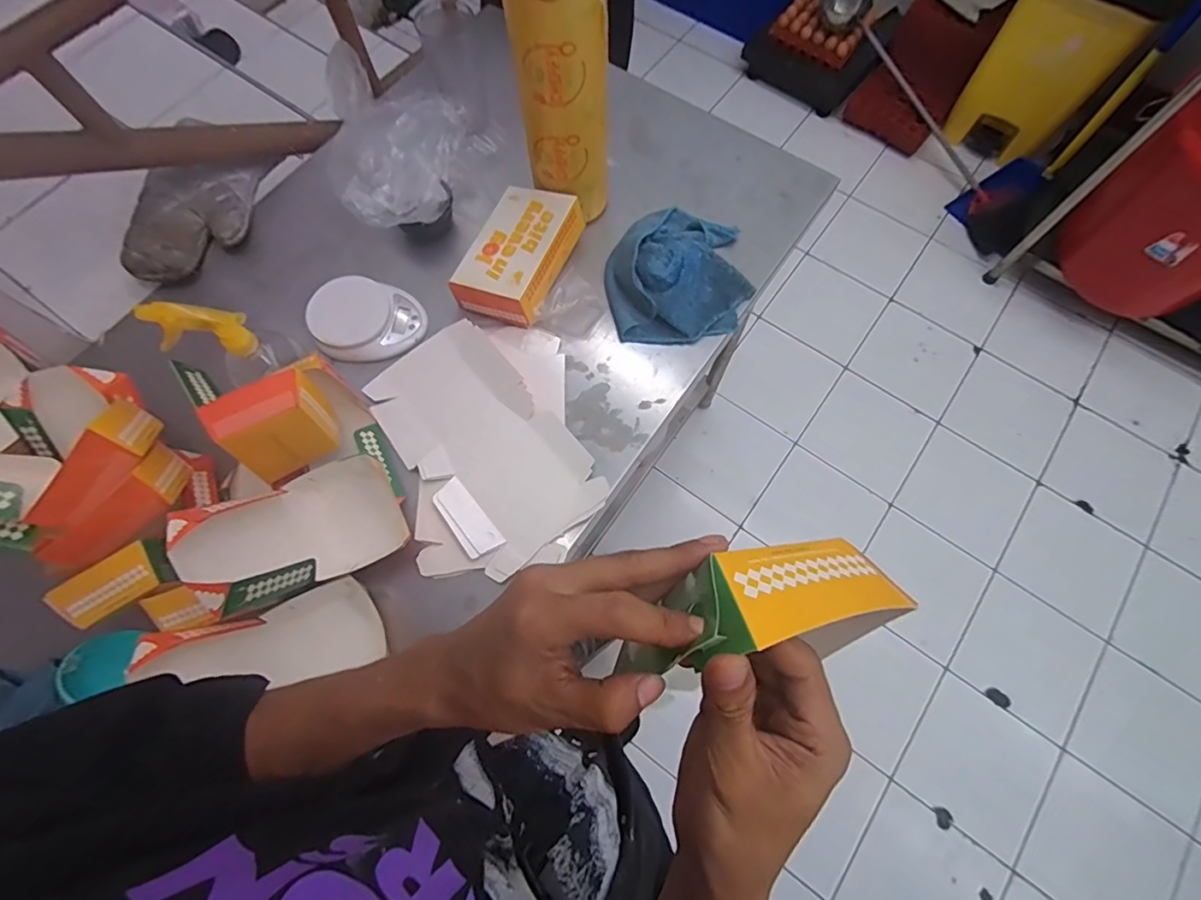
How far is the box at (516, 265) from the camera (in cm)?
73.5
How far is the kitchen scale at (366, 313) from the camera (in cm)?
73.1
